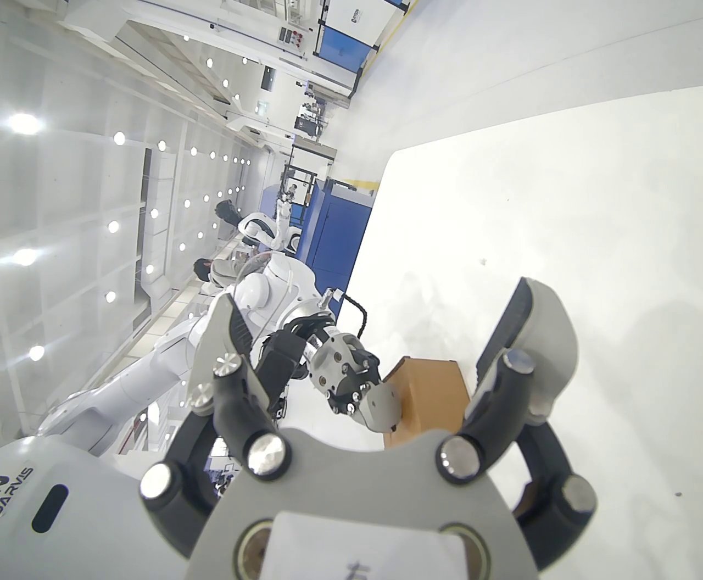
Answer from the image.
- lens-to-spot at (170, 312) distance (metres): 5.53
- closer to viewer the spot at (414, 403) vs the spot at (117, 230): spot at (414, 403)
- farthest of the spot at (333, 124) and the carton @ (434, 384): spot at (333, 124)
